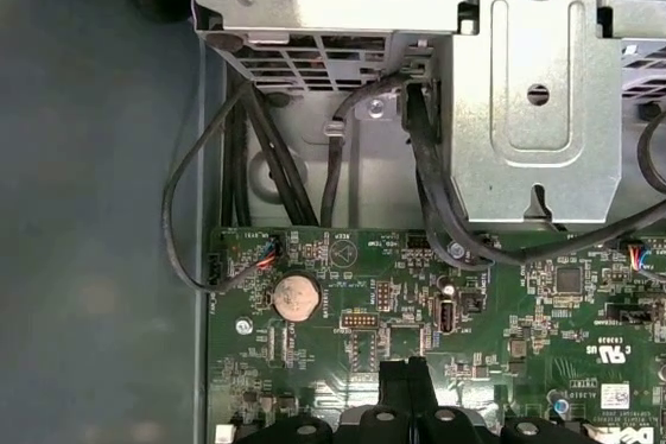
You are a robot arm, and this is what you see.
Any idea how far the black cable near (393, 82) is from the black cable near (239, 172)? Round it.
Roughly 0.09 m.
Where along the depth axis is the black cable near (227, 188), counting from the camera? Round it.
Roughly 0.22 m.
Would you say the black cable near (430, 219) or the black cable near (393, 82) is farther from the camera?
The black cable near (393, 82).
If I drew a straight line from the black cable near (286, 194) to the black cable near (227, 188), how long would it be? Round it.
Roughly 0.03 m.
